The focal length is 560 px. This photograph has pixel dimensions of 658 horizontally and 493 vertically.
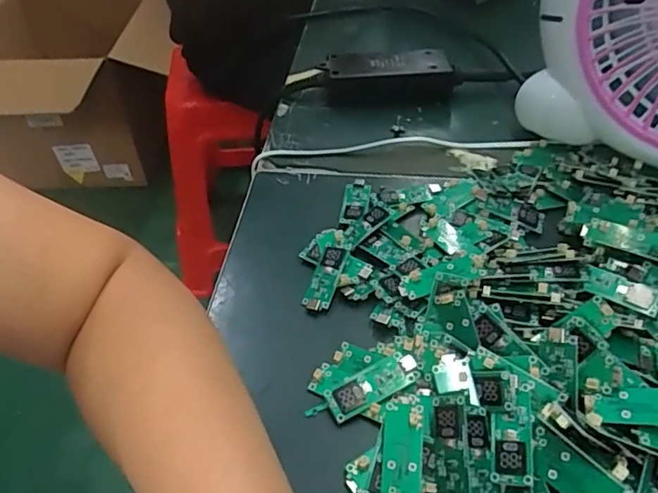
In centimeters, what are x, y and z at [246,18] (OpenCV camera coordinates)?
(-12.6, -35.0, 85.3)

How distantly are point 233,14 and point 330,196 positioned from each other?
1.828ft

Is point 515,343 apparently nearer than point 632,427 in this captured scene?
No

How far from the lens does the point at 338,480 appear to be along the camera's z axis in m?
0.27

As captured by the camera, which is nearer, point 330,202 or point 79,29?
point 330,202

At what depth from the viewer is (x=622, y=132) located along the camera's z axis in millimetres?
417

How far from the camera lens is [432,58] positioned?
50.6cm

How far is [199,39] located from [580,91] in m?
0.74

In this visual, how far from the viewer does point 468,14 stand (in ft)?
2.08

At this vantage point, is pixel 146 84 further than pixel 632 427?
Yes

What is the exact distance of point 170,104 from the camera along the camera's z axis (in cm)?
108.6

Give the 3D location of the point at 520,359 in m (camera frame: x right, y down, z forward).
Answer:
(0.098, 0.058, 0.283)

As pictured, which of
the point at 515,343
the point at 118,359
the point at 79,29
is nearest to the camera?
the point at 118,359

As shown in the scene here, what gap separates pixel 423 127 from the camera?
0.49 meters

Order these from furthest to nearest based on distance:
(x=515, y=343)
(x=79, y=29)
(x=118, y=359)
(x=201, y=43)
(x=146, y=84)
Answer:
(x=79, y=29) > (x=146, y=84) > (x=201, y=43) > (x=515, y=343) > (x=118, y=359)

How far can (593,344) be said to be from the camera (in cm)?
27.3

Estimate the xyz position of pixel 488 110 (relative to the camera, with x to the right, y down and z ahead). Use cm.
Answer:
(14.9, -12.7, 51.9)

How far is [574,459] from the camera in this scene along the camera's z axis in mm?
248

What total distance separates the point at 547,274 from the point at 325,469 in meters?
0.17

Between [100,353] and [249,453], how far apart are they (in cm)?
8.6

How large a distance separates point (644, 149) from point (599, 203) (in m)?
0.07

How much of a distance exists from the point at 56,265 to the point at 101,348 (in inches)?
1.70

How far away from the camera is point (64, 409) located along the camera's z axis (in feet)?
3.43
